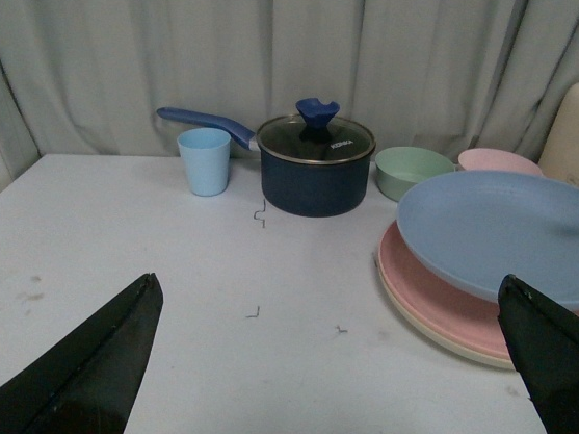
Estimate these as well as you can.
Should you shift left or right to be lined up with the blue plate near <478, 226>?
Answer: Right
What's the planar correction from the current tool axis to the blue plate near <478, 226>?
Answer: Right 20.7 centimeters / down 19.3 centimeters
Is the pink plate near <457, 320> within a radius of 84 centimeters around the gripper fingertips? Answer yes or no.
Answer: Yes
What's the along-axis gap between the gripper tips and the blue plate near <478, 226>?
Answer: About 29.7 centimeters
